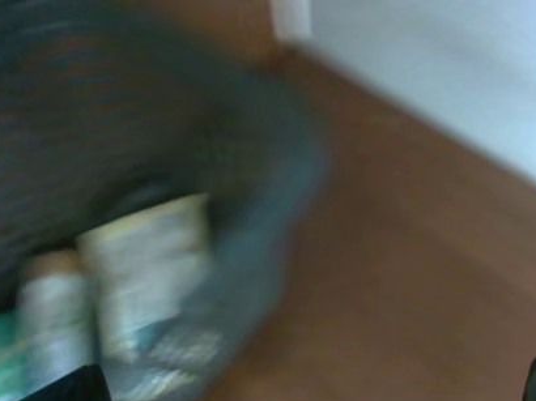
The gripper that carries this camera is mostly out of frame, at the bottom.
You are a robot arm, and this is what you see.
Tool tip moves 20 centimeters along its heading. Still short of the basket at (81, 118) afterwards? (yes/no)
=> Yes.
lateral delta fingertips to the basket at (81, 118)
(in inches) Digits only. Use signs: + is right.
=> -9
